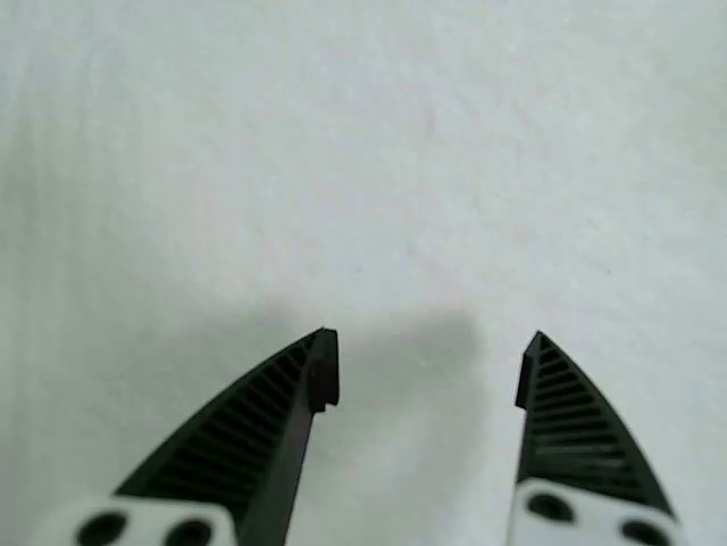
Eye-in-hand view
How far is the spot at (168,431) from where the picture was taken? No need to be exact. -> The spot at (168,431) lies at roughly 139 mm from the camera.
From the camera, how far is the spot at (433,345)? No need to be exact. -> The distance from the camera to the spot at (433,345) is 138 mm.
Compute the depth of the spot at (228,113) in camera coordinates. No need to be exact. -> From the lens, the spot at (228,113) is about 150 mm away.
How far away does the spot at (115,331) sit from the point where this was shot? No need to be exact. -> From the lens, the spot at (115,331) is about 144 mm away.
